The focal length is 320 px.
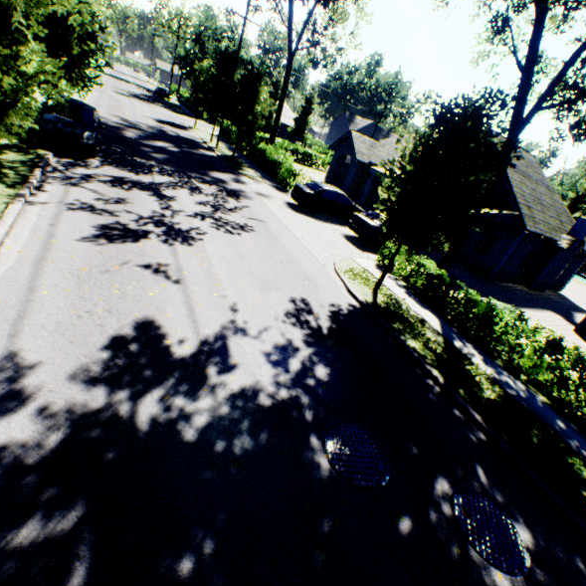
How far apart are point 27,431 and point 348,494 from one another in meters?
4.07

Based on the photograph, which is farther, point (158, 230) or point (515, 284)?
point (515, 284)

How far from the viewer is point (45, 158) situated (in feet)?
36.0

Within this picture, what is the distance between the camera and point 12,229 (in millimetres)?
6994

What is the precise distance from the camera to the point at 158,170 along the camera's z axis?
14967mm

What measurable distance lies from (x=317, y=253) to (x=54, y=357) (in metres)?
9.51

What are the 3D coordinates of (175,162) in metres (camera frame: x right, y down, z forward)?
(-6.46, -7.20, 17.45)

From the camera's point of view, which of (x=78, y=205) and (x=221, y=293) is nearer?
(x=221, y=293)

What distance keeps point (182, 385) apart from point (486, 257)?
67.8ft

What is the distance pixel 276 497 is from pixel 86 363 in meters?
3.30

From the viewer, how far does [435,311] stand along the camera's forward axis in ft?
37.4

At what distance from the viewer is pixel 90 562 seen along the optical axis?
2.97m

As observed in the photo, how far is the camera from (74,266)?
21.8 feet

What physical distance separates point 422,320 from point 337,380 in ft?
16.5

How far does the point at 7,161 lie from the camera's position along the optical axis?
9660 millimetres

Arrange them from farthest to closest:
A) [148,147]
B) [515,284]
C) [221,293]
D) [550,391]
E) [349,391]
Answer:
[515,284] > [148,147] > [550,391] > [221,293] > [349,391]

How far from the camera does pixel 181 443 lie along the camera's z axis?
421cm

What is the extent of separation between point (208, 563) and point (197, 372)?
8.54ft

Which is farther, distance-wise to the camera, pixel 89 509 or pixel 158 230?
pixel 158 230

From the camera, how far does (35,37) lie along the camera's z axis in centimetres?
907

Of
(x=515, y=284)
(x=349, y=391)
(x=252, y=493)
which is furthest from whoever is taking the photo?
(x=515, y=284)

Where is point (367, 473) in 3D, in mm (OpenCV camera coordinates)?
(1123, 2698, 4824)

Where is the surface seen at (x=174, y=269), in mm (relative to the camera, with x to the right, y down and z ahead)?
(-2933, -600, 7900)
